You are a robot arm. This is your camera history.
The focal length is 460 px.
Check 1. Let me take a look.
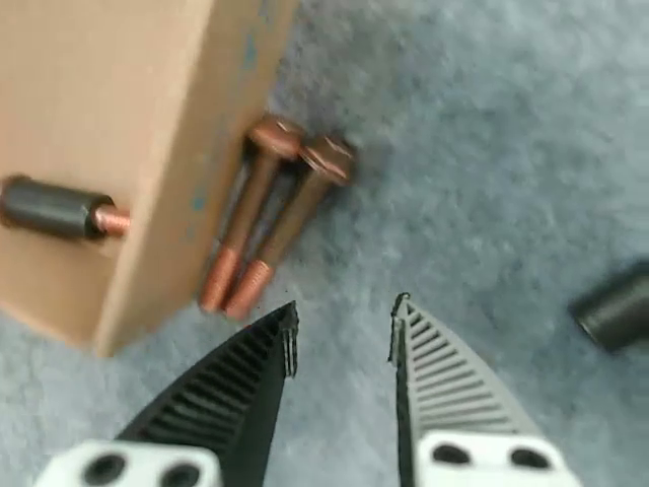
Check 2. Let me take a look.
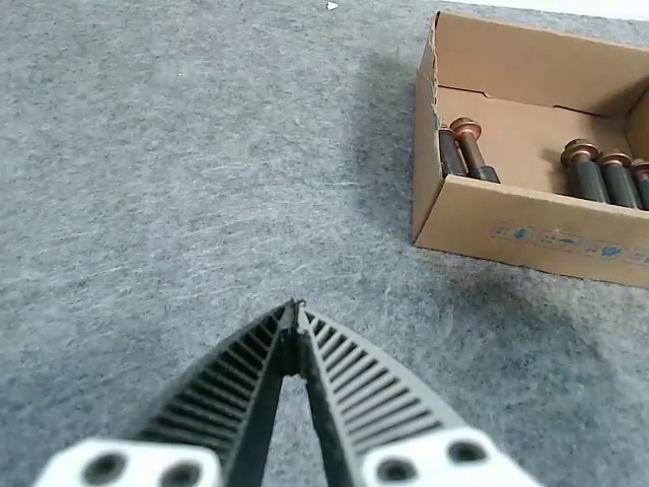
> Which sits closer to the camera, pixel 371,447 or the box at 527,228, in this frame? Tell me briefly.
Pixel 371,447 is closest.
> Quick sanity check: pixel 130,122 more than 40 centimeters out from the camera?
No
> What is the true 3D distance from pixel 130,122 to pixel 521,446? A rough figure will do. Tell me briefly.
About 26 centimeters.
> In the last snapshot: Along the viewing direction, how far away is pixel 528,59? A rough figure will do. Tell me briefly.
Depth: 29 centimeters.
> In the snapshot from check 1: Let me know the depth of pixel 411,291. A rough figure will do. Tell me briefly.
It's roughly 16 centimeters from the lens.
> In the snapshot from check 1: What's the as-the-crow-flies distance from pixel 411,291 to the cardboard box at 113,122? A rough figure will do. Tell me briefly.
12 centimeters
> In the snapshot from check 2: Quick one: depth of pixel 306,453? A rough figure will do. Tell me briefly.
The camera is 18 centimeters from pixel 306,453.
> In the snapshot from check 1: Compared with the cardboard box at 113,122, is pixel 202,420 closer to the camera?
Yes
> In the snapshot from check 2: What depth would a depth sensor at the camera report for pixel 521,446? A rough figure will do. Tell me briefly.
Pixel 521,446 sits about 19 centimeters away.
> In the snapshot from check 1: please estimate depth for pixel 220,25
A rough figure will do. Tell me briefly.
Depth: 11 centimeters.
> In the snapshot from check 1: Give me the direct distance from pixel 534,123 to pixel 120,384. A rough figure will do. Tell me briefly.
About 19 centimeters, straight-line.
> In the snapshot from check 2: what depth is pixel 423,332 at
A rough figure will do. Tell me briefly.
Looks like 21 centimeters.
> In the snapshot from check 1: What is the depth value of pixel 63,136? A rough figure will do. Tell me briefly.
Approximately 18 centimeters.
